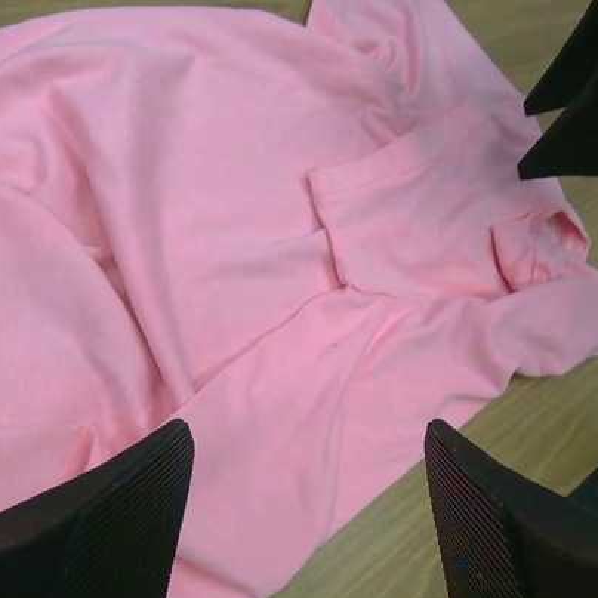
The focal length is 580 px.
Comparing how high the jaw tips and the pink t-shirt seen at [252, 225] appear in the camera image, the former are lower.
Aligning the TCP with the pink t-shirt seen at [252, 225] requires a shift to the left.
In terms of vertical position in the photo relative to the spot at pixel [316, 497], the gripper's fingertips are further up.
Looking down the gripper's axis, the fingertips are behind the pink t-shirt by 19.8 cm.
